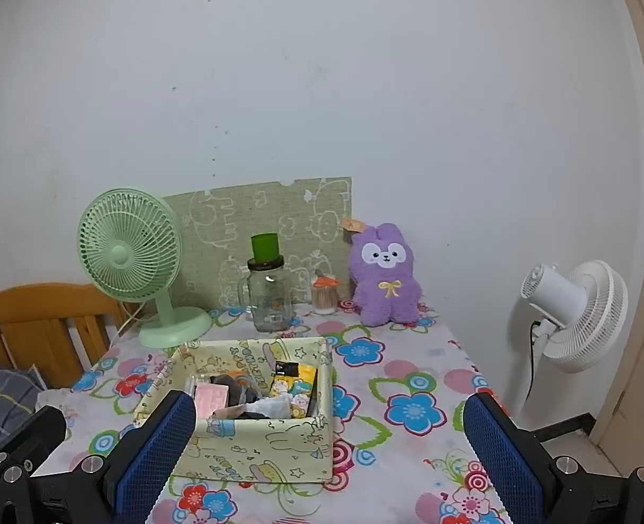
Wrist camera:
[request] Can you measure the white floor fan @ (576, 317) to the point at (414, 254)?
[reply] ~42.5 cm
[request] Please verify whether the lens is less than 4 cm from the point at (144, 473).
[reply] no
[request] how far the point at (143, 279) from the point at (144, 473)
[reply] ~52.7 cm
[request] Along the viewing direction, how far away is the white floor fan @ (576, 317)?
[reply] ~57.9 cm
[request] Work out how far the point at (120, 246) is from the camera's viewpoint.
[reply] ~48.1 cm
[request] What's the range from the camera to the point at (414, 254)?
[reply] ~74.8 cm
